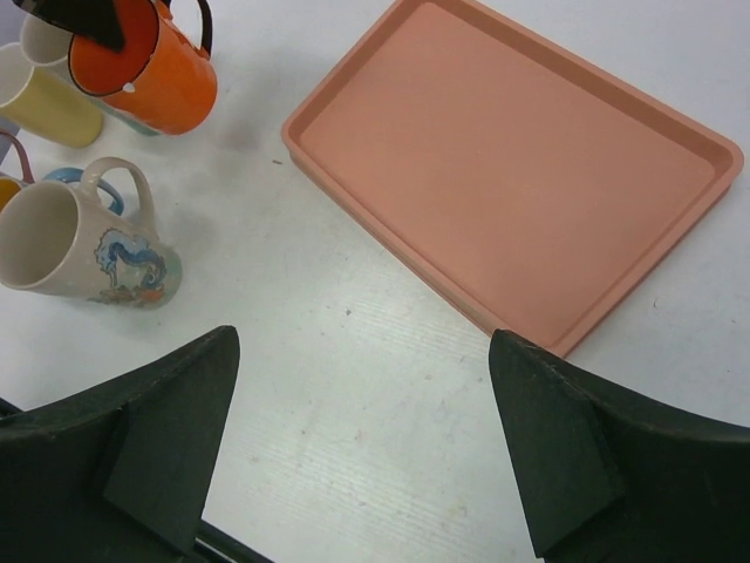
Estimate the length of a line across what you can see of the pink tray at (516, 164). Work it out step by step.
True size ≈ 23.7 cm
Opposite edges: (408, 266), (588, 64)
Size in pixels = sqrt((588 - 408)^2 + (266 - 64)^2) = 271 px
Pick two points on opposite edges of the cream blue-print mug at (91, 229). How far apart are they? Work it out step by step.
True size ≈ 11.6 cm
Opposite edges: (91, 163), (91, 299)
Size in pixels = 299 - 163 = 136 px
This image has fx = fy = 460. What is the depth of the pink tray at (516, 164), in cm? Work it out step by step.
Depth = focal length * true size / size in pixels = 460 * 23.7 / 271 = 40.2 cm
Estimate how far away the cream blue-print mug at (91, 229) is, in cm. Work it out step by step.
Depth = focal length * true size / size in pixels = 460 * 11.6 / 136 = 39.2 cm
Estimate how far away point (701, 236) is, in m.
0.366
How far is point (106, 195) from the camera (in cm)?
54.0
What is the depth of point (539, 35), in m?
0.421
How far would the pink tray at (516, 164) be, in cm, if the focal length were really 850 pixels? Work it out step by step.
Depth = focal length * true size / size in pixels = 850 * 23.7 / 271 = 74.3 cm
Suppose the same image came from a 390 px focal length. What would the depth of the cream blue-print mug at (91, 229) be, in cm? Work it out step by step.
Depth = focal length * true size / size in pixels = 390 * 11.6 / 136 = 33.3 cm
